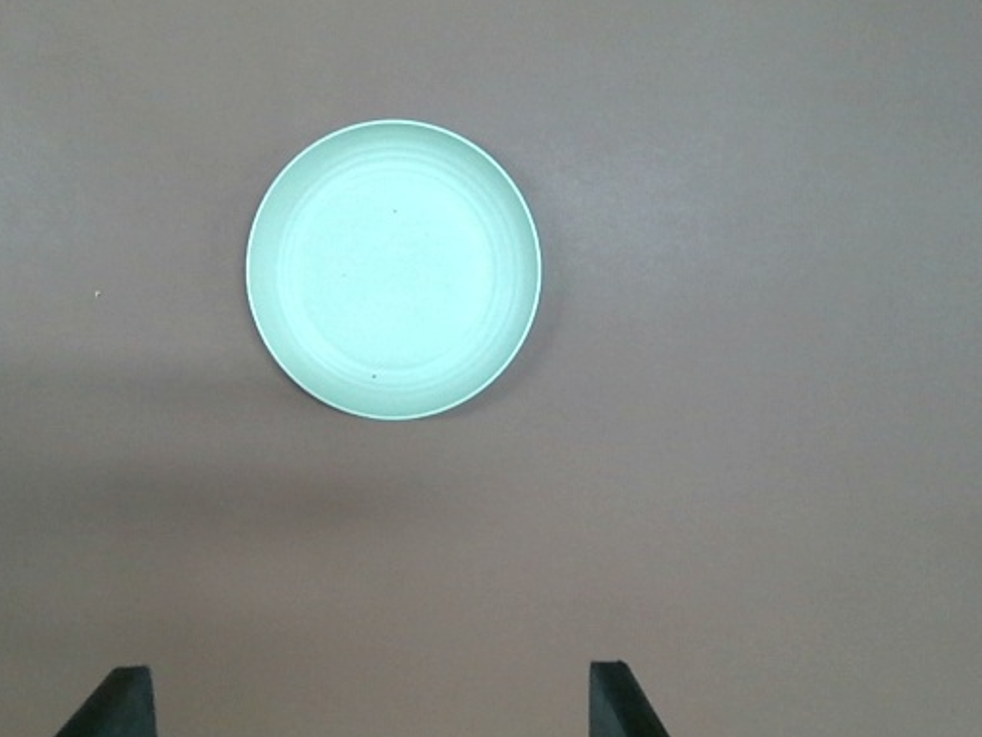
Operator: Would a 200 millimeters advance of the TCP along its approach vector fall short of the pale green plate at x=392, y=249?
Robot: yes
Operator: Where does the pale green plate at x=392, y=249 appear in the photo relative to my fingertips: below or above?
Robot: above
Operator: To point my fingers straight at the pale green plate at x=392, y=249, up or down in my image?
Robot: up
